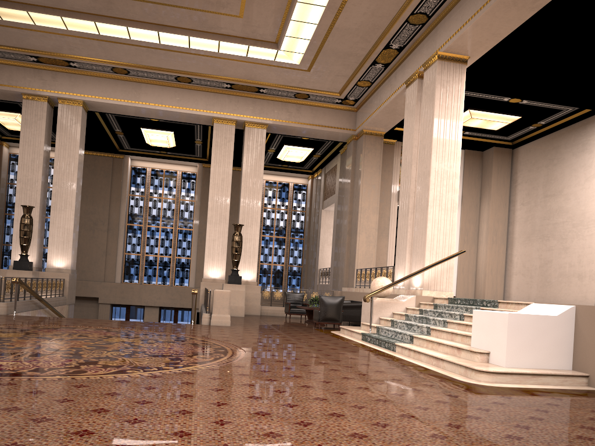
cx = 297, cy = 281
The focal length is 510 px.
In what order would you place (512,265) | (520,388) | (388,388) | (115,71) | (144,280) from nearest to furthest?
(388,388), (520,388), (115,71), (512,265), (144,280)

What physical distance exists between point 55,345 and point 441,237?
8.04 meters

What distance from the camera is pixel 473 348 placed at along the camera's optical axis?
6866 mm

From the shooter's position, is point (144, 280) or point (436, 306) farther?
point (144, 280)

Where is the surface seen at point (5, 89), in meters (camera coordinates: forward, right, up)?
(15.40, -8.78, 5.78)

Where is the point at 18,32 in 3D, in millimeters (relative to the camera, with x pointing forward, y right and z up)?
(13688, -7450, 6675)

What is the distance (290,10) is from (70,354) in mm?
9529

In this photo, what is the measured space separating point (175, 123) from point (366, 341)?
12027mm

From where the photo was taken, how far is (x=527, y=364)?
628cm

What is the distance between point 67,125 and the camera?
1589 cm

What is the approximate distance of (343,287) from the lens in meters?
17.6

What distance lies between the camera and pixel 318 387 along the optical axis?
494 centimetres

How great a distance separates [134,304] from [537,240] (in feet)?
52.8

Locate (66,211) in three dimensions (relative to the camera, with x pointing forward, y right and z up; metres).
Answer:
(15.87, -7.16, 2.17)

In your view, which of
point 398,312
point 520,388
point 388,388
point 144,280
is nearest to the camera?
point 388,388

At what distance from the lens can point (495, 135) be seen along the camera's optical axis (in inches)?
675

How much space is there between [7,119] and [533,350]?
1902 cm

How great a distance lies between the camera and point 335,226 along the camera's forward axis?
1984cm

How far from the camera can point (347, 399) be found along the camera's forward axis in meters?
4.49

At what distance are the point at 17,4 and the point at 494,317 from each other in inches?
520

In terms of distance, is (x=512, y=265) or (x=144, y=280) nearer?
(x=512, y=265)

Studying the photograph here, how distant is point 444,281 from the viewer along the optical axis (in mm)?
11314

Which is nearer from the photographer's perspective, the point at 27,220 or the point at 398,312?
the point at 398,312
